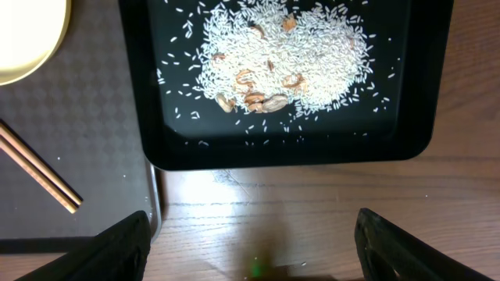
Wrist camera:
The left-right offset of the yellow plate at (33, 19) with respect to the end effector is 8.0 in to the left.
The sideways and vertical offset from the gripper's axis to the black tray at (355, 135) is 4.5 in to the right and 1.5 in down.
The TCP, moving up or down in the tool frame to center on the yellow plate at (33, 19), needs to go 3.0 in up.
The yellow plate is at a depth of 9.4 in.
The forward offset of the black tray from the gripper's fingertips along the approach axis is 7.1 in.
